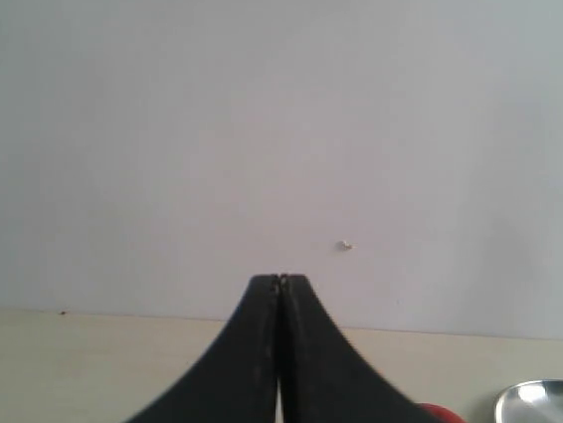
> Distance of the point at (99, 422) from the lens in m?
0.509 m
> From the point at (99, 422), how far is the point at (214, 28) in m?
0.464 m
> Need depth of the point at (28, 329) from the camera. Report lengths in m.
0.680 m
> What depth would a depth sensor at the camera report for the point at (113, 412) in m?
0.527 m
